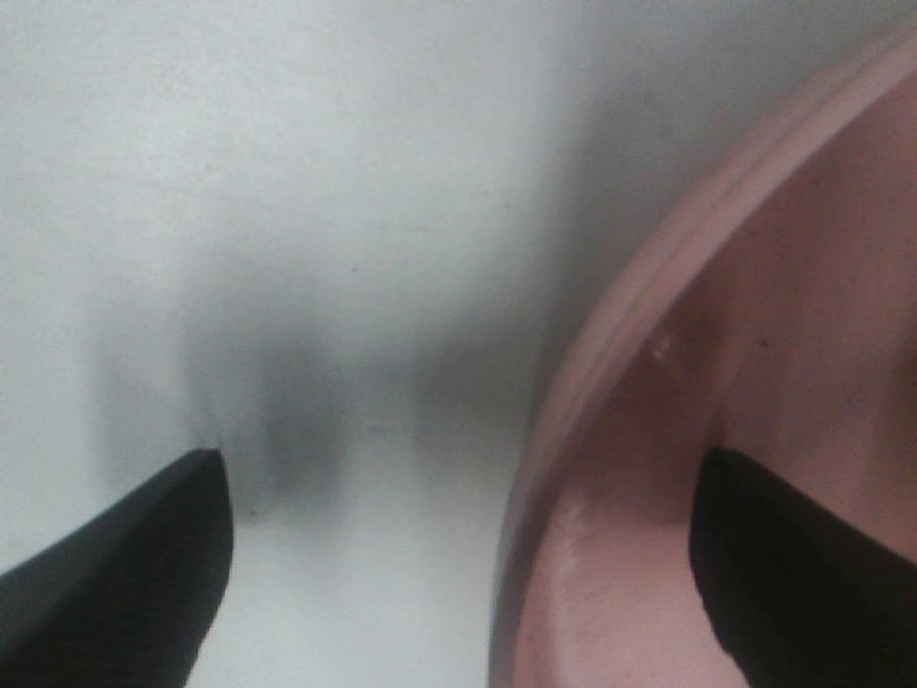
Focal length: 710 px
Query: What is the distance between the camera and the pink plate @ (602, 344)? Measure in metres. Just the number.
Result: 0.116
Query: What left-right and up-down translation of the end effector aligns it with the pink plate @ (602, 344), leaving depth alone? Measure in metres. Just the number. Use signs: + is right and down.
Result: (+0.023, -0.027)
